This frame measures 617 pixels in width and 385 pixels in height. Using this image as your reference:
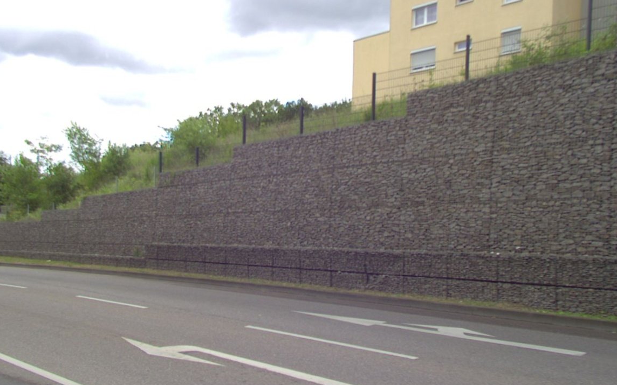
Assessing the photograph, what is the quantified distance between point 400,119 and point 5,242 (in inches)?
920

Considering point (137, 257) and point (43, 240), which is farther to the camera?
point (43, 240)

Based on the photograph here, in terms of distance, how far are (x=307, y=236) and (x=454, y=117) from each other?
4.52m

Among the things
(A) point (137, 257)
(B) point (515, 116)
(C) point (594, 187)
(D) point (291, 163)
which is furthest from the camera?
(A) point (137, 257)

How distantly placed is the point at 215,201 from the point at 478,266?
28.5 feet

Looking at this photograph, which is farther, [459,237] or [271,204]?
[271,204]

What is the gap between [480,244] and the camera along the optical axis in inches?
418

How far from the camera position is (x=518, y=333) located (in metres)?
8.11

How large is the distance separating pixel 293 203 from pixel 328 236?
148 cm

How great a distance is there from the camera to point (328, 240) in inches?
519

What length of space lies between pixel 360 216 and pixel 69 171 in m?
28.2

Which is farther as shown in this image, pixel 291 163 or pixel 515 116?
pixel 291 163

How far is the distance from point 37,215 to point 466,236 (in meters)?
25.7

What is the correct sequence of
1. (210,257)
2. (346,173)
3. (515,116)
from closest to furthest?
(515,116) → (346,173) → (210,257)

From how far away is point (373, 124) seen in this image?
12.8 meters

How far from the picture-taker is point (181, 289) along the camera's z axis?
46.7 ft

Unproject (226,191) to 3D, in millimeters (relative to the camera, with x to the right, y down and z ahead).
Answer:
(-2505, -25, 16143)

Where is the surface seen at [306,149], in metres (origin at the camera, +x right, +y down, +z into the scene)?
(-0.09, -1.07, 14.16)

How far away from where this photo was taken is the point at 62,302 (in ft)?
38.9

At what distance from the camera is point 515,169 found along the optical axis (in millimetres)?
10387

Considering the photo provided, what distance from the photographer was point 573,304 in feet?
30.0

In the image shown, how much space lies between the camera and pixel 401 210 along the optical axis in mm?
11959

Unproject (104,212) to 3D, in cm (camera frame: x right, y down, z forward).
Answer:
(-823, 77, 2113)
